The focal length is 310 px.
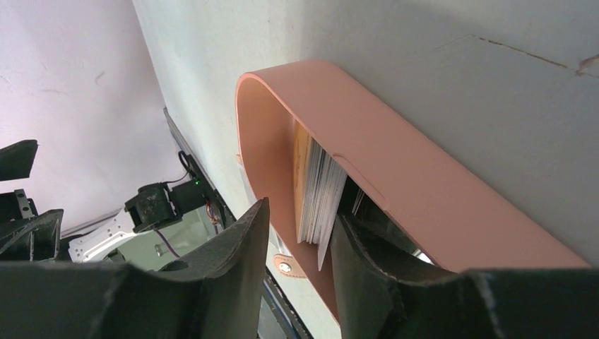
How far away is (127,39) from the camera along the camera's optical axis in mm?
690

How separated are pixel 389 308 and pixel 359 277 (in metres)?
0.02

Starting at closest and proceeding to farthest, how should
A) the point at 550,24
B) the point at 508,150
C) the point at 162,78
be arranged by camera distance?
the point at 550,24 < the point at 508,150 < the point at 162,78

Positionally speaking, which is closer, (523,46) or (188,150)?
(523,46)

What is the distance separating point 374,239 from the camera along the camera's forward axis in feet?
0.31

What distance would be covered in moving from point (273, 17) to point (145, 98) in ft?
2.38

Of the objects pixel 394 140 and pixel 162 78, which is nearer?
pixel 394 140

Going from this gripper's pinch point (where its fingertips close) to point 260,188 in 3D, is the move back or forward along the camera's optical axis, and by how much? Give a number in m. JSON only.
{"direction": "forward", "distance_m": 0.052}

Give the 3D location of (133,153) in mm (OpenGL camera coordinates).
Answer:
(-475, 45, -855)

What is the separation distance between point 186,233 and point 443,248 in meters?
1.04

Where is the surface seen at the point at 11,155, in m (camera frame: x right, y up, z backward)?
(-0.333, 0.017, -0.346)

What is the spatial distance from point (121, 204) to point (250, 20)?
0.90m

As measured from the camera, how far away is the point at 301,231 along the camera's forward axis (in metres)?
0.18

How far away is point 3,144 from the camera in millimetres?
670

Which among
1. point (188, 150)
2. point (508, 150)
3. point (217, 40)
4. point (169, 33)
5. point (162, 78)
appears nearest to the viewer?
point (508, 150)

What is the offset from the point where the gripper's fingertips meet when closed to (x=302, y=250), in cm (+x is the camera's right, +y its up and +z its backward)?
(0.2, -3.1, -3.0)

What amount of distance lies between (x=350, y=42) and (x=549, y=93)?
8.2 cm

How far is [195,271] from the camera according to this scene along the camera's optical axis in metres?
0.07

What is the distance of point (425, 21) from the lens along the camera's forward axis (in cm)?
10.4

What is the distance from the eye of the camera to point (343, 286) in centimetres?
9.7

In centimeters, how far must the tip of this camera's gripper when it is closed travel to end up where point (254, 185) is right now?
6.0

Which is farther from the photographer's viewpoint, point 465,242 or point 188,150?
point 188,150

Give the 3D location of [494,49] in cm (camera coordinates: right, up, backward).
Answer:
(5.7, 3.5, -8.9)

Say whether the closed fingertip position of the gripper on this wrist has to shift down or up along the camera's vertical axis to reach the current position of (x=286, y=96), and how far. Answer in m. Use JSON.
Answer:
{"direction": "up", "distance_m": 0.045}

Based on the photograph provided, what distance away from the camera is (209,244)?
91 millimetres

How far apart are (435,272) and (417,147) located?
52 mm

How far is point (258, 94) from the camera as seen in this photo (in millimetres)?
163
